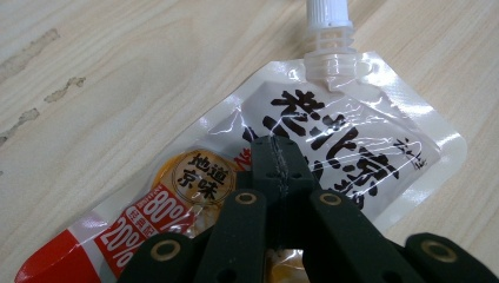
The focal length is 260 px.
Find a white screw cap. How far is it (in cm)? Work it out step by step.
Position in the image: (319, 17)
Edge pixels: (307, 15), (347, 11)
Size in the image = sqrt((347 - 307)**2 + (15 - 11)**2) = 40 px
True size ~ 1.7 cm
Distance from the camera = focal length * true size / size in the image = 260 * 1.7 / 40 = 11.1 cm
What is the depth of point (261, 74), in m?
0.122
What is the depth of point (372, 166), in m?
0.118
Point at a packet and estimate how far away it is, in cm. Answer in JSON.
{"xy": [331, 100], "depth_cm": 11.5}
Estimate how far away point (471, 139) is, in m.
0.132
